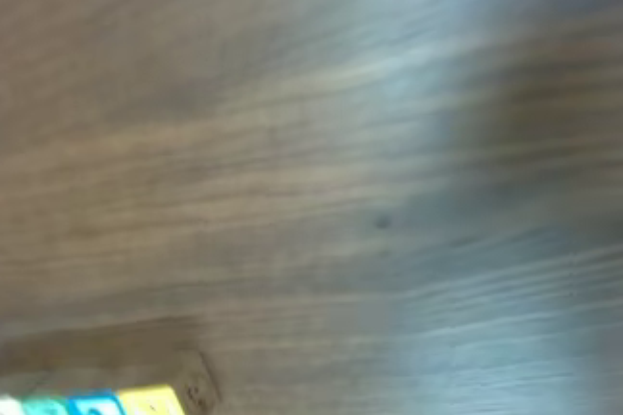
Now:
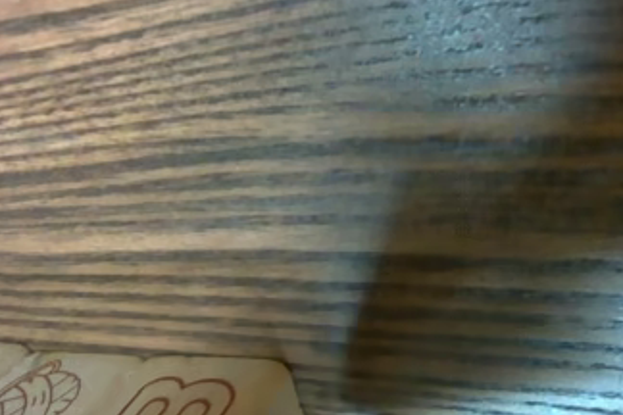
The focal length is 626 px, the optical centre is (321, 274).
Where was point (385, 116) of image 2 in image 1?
[222, 271]
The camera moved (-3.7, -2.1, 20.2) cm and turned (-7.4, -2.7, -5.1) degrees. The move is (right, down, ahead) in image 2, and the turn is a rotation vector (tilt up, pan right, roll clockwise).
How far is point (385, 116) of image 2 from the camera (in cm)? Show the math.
Same point in image 1: (222, 271)
Lens distortion: small
Corrected for the turn = (222, 271) rotated by (7.4, 2.7, 5.1) degrees = (255, 182)
Shift in x = 255 - 385 = -130 px
Pixels from centre = 255 - 321 = -66 px
Depth = (focal length * move right - pixels from centre * move ahead) / shift = (626 * (-3.7) - (-66) * 20.2) / (-130) = (-2316.2 - (-1333.2)) / (-130) = -983 / (-130) = 7.6 cm
